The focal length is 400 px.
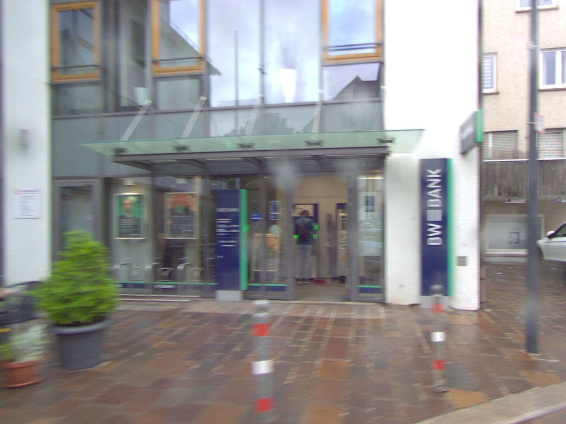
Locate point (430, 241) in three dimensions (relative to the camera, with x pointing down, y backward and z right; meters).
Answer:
(0.47, -6.61, 2.46)

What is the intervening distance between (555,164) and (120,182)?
41.2ft

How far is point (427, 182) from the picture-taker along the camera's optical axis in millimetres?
6621

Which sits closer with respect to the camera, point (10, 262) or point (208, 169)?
point (208, 169)

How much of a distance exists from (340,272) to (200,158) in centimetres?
423

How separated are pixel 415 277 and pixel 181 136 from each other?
4487 millimetres

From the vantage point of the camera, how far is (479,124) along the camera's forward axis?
5863 mm

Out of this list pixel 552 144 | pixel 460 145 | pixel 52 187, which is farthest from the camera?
pixel 552 144

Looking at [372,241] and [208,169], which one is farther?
[208,169]

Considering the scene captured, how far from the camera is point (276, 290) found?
736cm

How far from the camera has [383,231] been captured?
696cm

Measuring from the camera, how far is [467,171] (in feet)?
22.1

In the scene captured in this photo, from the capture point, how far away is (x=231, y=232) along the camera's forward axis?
7.28 meters

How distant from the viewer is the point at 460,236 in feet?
22.0

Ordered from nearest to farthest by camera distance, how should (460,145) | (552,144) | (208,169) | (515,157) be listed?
(460,145) → (208,169) → (515,157) → (552,144)

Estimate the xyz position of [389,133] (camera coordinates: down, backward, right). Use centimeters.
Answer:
(-112, -596, 159)

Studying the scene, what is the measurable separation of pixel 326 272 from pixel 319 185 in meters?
2.24

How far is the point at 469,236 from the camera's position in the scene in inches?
263

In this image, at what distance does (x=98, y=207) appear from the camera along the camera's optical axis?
316 inches

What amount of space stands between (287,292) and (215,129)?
3205mm

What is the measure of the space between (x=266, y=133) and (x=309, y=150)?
5.27ft

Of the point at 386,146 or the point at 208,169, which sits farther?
the point at 208,169

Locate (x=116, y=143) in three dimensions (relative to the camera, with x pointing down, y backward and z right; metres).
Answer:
(-1.09, -6.81, -2.74)
